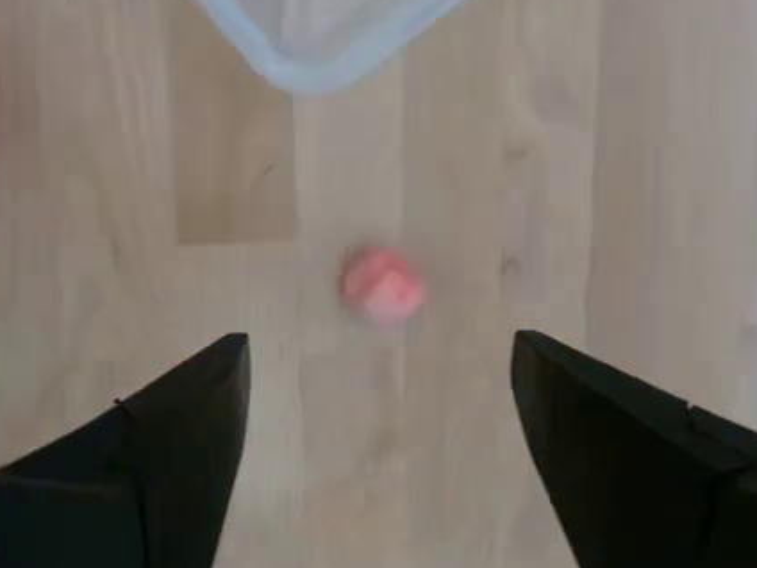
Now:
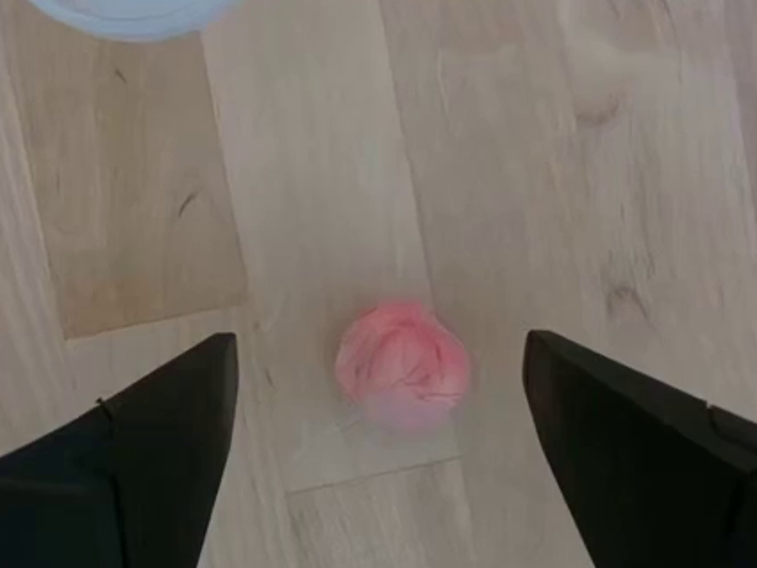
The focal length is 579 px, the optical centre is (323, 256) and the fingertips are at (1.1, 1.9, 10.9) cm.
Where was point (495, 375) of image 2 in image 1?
[433, 302]
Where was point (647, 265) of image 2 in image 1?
[527, 247]
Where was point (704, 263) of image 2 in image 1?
[559, 250]
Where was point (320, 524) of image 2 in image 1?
[317, 375]
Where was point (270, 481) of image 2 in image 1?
[292, 346]
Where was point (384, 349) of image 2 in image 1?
[380, 278]
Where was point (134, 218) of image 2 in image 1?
[233, 173]
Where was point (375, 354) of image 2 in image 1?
[374, 281]
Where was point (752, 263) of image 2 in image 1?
[585, 251]
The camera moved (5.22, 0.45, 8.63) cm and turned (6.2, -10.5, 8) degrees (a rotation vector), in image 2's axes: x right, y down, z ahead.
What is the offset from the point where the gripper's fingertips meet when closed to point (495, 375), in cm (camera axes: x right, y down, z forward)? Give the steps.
Match in image 1: (433, 302)
Lens distortion: small
With the camera's turn undone = (433, 302) rotated by (-6.2, 10.5, -8) degrees = (561, 345)
Shift in x = 561 - 495 = 66 px
Pixels from centre = 561 - 323 = 238 px
Depth = (focal length * move right - pixels from centre * move ahead) / shift = (579 * 5.22 - 238 * 8.63) / 66 = (3022.38 - 2053.94) / 66 = 968.44 / 66 = 14.7 cm
Right of the camera = (x - centre x) * depth / focal length = (495 - 323) * 14.7 / 579 = 4.4 cm
Down from the camera = (y - centre y) * depth / focal length = (375 - 256) * 14.7 / 579 = 3.0 cm
From the fingertips = (right, down, depth) - fingertips = (4.4, 3.0, 14.7) - (1.1, 1.9, 10.9) = (3.3, 1.1, 3.8) cm
Between the fingers? no
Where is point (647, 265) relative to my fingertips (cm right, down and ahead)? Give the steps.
Match in image 1: (527, 247)
Lens distortion: small, but there's too little parallax to triangulate reliably
Depth ~ 15.8 cm
Right of the camera = (x - centre x) * depth / focal length = (647 - 323) * 15.8 / 579 = 8.8 cm
Down from the camera = (y - centre y) * depth / focal length = (265 - 256) * 15.8 / 579 = 0.2 cm
From the fingertips = (right, down, depth) - fingertips = (8.8, 0.2, 15.8) - (1.1, 1.9, 10.9) = (7.7, -1.7, 4.9) cm
Between the fingers? no
